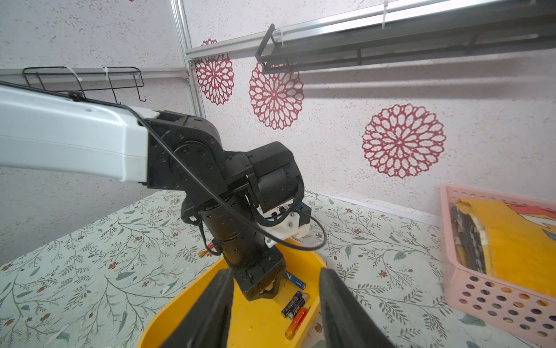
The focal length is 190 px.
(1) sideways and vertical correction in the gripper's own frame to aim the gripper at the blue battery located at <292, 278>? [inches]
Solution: It's 1.1 inches to the right and 9.1 inches down.
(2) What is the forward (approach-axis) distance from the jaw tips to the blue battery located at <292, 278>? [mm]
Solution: Approx. 171 millimeters.
